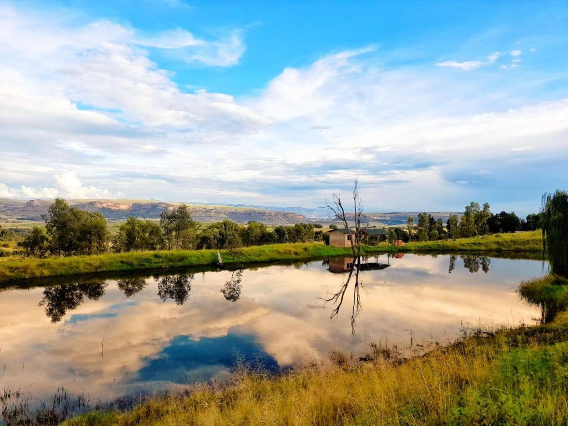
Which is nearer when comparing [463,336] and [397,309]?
[463,336]

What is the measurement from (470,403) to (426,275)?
37703mm

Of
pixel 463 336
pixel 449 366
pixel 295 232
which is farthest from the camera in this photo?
pixel 295 232

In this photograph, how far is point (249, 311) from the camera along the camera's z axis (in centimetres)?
2431

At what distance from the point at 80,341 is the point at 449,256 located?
6081 centimetres

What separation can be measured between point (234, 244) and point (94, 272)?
21856 mm

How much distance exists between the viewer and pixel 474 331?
1867 cm

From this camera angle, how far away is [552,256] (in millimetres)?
25734

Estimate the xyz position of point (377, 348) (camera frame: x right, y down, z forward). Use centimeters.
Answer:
(510, 744, 1670)

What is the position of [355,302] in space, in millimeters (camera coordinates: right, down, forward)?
(6234, 7808, 26641)

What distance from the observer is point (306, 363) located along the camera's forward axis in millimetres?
15008

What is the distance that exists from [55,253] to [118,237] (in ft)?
29.0

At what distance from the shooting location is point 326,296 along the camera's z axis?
95.1ft

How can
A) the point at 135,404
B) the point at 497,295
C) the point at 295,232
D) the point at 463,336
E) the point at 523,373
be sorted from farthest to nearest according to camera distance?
1. the point at 295,232
2. the point at 497,295
3. the point at 463,336
4. the point at 135,404
5. the point at 523,373

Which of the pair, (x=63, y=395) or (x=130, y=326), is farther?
(x=130, y=326)

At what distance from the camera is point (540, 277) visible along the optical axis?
32.0 meters

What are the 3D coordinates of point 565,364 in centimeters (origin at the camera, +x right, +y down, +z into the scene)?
(705, 379, 761)

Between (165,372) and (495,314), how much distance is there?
73.8ft

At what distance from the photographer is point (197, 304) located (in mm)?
26328

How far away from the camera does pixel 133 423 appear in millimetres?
10180

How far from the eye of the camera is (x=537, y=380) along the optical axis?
7.00m

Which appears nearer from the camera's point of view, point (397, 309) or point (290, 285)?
point (397, 309)

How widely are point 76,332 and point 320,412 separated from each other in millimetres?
18785
